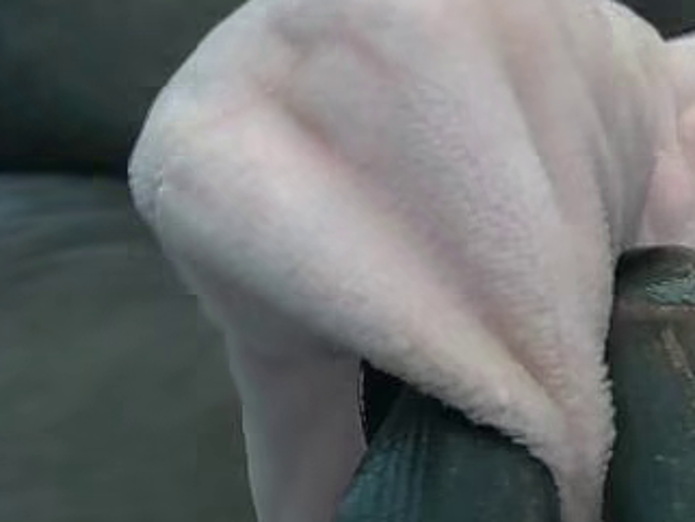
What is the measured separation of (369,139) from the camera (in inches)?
2.82

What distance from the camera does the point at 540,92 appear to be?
7.3cm

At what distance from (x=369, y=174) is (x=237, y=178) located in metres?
0.01

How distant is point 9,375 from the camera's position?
493 mm

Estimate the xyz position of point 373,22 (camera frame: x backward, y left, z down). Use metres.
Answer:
(-0.075, -0.002, -0.020)

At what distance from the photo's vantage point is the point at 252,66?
80 millimetres

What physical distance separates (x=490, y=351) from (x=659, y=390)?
12mm

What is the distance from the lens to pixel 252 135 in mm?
75

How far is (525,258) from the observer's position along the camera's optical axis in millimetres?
64

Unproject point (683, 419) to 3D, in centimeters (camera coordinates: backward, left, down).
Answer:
(-5.8, -2.3, 1.1)

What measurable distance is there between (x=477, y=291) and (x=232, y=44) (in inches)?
1.40

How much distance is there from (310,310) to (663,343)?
0.03 meters

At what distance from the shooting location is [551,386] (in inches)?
2.38

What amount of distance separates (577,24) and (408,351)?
1.47 inches

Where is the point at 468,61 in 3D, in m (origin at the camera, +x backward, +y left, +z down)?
(-0.071, -0.010, -0.016)

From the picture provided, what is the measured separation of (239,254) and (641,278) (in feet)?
0.11

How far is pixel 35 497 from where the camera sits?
1.338ft

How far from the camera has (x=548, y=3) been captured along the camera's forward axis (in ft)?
0.26
